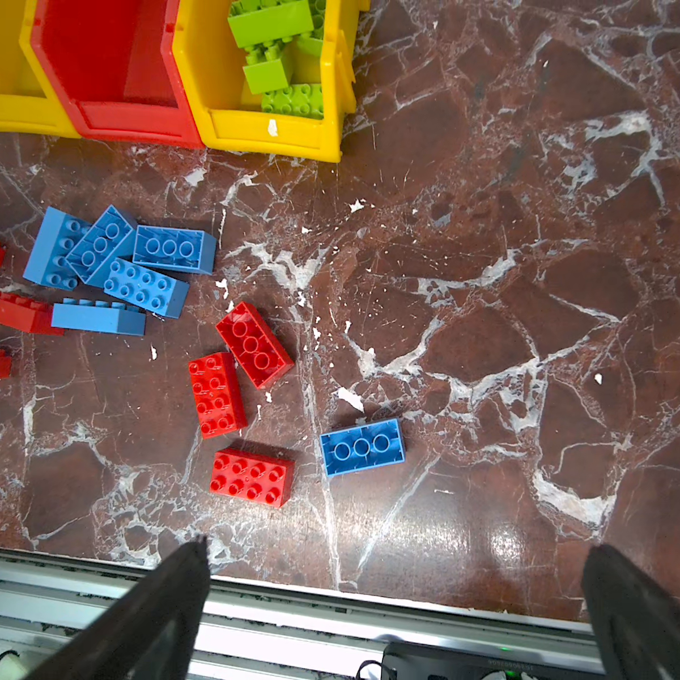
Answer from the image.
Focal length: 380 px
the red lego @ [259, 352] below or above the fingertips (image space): above
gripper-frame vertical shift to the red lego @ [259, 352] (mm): 65 down
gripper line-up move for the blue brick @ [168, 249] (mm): 193 left, then 4 up
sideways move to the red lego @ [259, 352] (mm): 107 left
